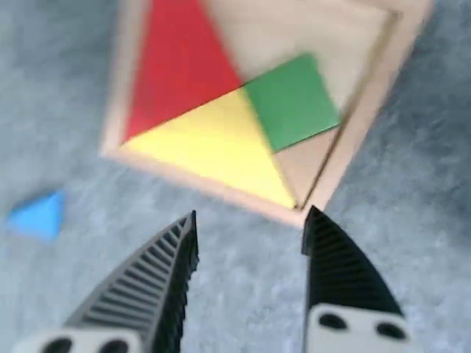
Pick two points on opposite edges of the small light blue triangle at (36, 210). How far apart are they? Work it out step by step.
Physical size ≈ 3.0 cm
Edges: (16, 205), (63, 218)
Size in the image = sqrt((63 - 16)^2 + (218 - 205)^2) = 49 px
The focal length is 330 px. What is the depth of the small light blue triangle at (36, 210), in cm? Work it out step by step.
Distance from the camera = focal length * physical size / size in the image = 330 * 3.0 / 49 = 20.2 cm
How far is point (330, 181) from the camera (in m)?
0.168
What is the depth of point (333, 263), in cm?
9.4
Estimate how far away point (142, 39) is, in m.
0.150
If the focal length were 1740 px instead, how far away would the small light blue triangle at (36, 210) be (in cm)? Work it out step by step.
Distance from the camera = focal length * physical size / size in the image = 1740 * 3.0 / 49 = 106.5 cm
